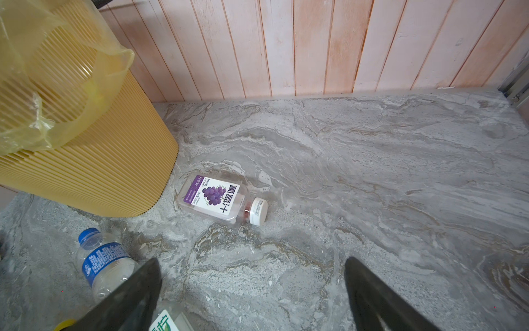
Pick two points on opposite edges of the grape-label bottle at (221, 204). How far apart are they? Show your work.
True size ~ 6.4 cm
Edges: (216, 220), (229, 181)
Size in pixels = sqrt((229 - 216)**2 + (220 - 181)**2) = 41 px
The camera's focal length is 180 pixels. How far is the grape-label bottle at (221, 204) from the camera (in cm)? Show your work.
Depth = focal length * true size / size in pixels = 180 * 6.4 / 41 = 28.1 cm
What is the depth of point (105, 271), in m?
0.265
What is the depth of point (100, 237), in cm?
30.7
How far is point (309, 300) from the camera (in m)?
0.243
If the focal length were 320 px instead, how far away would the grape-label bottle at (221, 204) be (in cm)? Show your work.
Depth = focal length * true size / size in pixels = 320 * 6.4 / 41 = 50.0 cm
